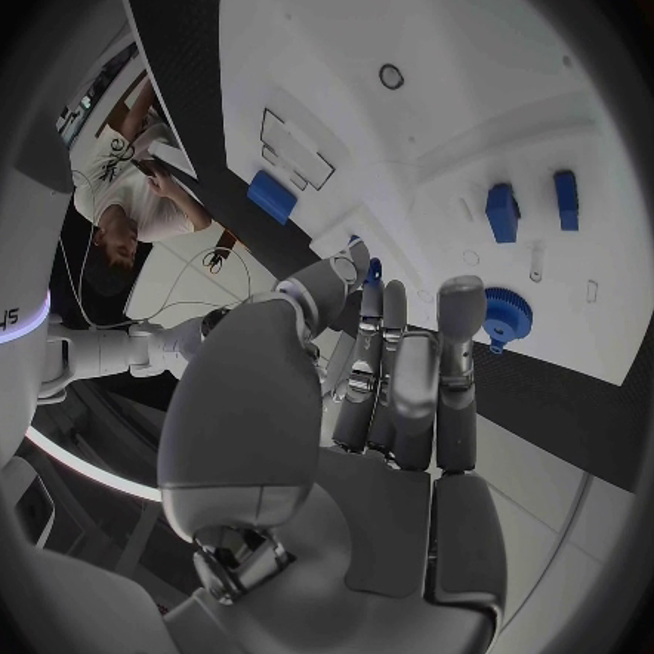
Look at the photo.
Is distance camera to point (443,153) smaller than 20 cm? Yes
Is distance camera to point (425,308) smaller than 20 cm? No
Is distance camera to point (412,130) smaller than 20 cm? Yes
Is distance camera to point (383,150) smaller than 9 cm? No
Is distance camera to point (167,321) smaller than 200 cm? Yes
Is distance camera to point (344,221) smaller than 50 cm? Yes
